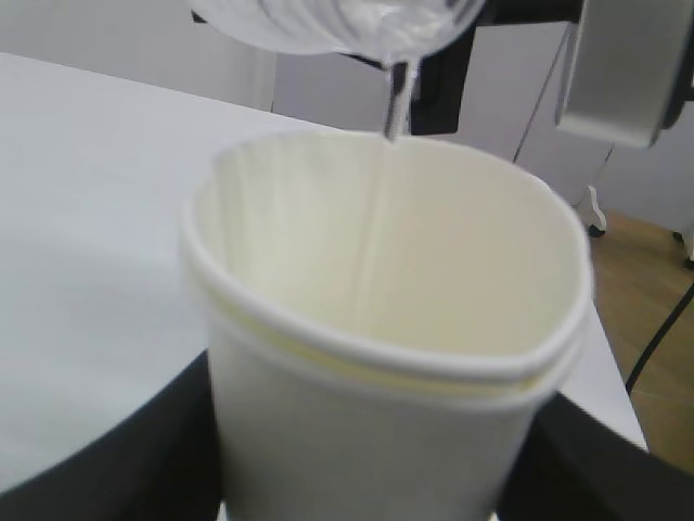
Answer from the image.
pixel (440, 443) distance from lens ... 0.070 m
depth reading for pixel (306, 475) ... 0.077 m
d(pixel (440, 443), pixel (306, 475)) ... 0.021 m
camera-to-pixel (607, 246) distance ... 1.857 m
range delta pixel (525, 89) minus pixel (425, 427) ... 1.633 m
